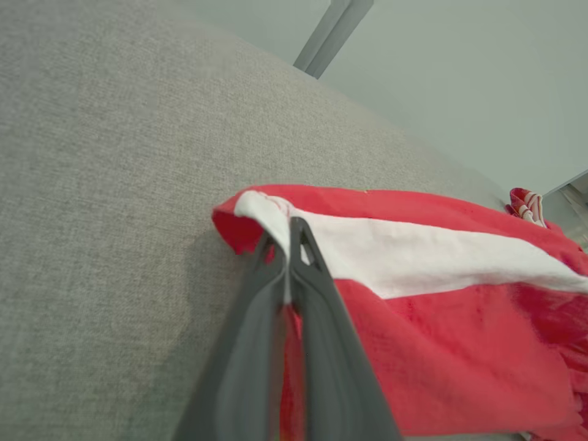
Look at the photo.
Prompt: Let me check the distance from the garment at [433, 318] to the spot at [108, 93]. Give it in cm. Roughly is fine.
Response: 21 centimeters

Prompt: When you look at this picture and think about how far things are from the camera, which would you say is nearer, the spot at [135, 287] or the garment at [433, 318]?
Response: The spot at [135, 287]

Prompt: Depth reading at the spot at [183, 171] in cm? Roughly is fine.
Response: 15 centimeters

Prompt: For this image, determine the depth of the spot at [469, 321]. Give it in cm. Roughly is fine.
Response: 16 centimeters

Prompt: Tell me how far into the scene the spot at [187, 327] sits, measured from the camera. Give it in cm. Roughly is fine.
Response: 12 centimeters

